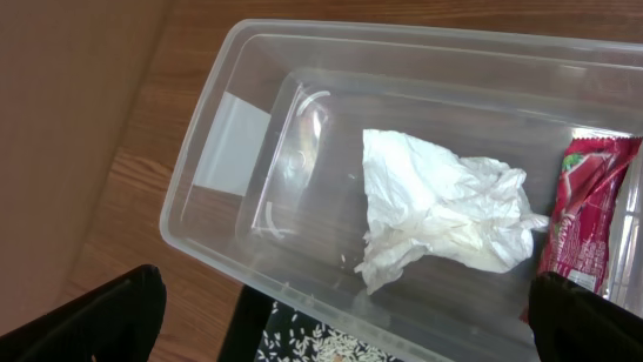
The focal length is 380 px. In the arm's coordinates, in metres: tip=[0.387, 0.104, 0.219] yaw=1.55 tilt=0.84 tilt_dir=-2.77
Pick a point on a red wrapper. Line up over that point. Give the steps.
Red wrapper: at (597, 160)
Spot straight below the gripper: (462, 276)
Offset right in the image ≈ 0.097 m
Offset up in the image ≈ 0.074 m
Image right, in the arm's axes = (cos(yaw), sin(yaw)) = (cos(1.55), sin(1.55)) = (0.021, 1.000)
Image up, in the arm's axes = (-sin(yaw), cos(yaw)) = (-1.000, 0.021)
Move = offset right * image right + offset up * image up = 0.097 * (0.021, 1.000) + 0.074 * (-1.000, 0.021) = (-0.072, 0.099) m
New position = tip + move = (0.387, 0.104) + (-0.072, 0.099) = (0.315, 0.203) m
Length of the move = sqrt((-0.072)^2 + 0.099^2) = 0.122 m
Lined up before the move (within 0.02 m)? 0.122 >= 0.02, so no
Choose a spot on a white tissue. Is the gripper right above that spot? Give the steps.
White tissue: at (448, 210)
Spot straight below the gripper: (462, 276)
Offset right in the image ≈ -0.001 m
Offset up in the image ≈ 0.044 m
Image right, in the arm's axes = (cos(yaw), sin(yaw)) = (cos(1.55), sin(1.55)) = (0.021, 1.000)
Image up, in the arm's axes = (-sin(yaw), cos(yaw)) = (-1.000, 0.021)
Move = offset right * image right + offset up * image up = -0.001 * (0.021, 1.000) + 0.044 * (-1.000, 0.021) = (-0.044, 0.000) m
New position = tip + move = (0.387, 0.104) + (-0.044, 0.000) = (0.343, 0.104) m
Length of the move = sqrt((-0.044)^2 + 0.000^2) = 0.044 m
Lined up (within 0.02 m)? 0.044 >= 0.02, so no
